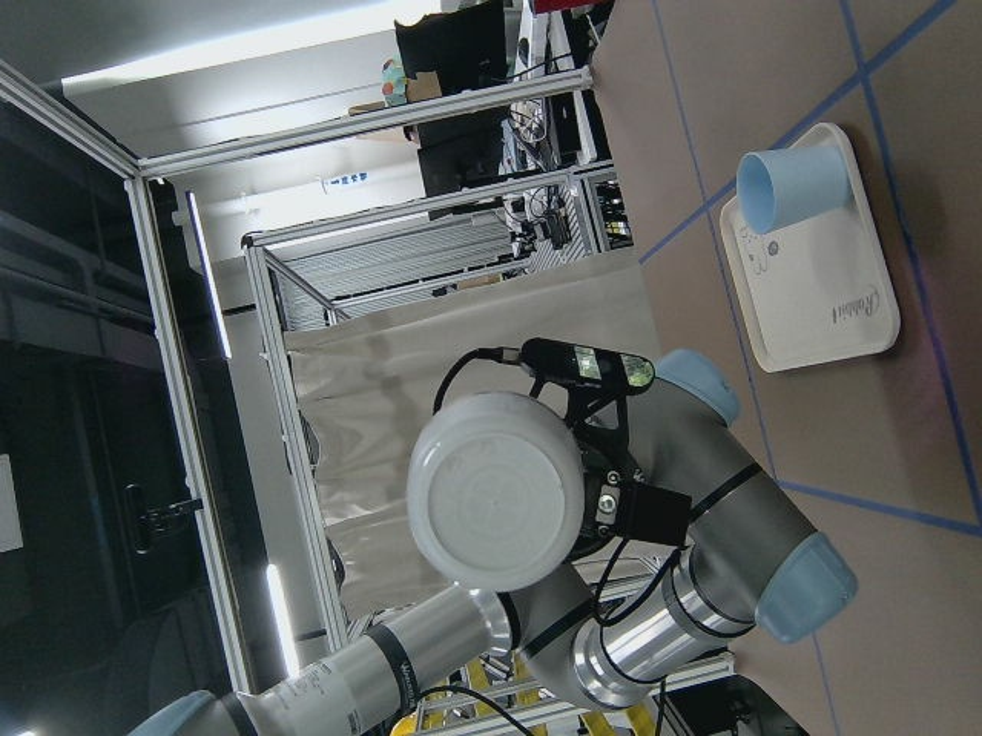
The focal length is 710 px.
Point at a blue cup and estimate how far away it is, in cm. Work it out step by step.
Pixel: (789, 184)
Endpoints: (784, 149), (801, 219)
Span in pixels = sqrt((801 - 784)^2 + (219 - 149)^2) = 72 px
True span ≈ 6.5 cm
Distance = focal length * true span / span in pixels = 710 * 6.5 / 72 = 64.1 cm
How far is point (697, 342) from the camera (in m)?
1.17
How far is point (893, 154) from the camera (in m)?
0.59
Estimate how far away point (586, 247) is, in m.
2.05
